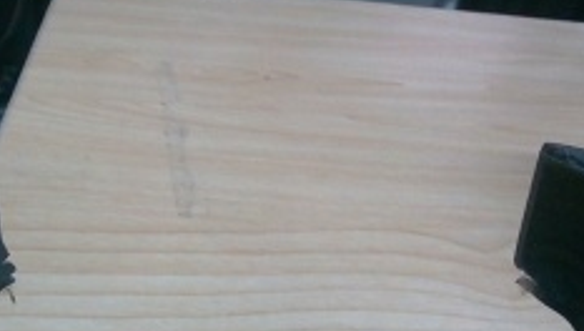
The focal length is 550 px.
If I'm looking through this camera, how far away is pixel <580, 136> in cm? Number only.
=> 35.5
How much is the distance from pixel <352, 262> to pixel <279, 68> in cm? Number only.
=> 18.4
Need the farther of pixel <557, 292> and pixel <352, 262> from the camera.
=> pixel <352, 262>
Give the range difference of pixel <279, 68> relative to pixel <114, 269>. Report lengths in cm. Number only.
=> 18.2
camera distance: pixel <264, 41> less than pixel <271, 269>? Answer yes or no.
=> no
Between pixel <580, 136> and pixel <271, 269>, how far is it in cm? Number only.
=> 24.4
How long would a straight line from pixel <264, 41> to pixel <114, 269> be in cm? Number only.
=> 25.6
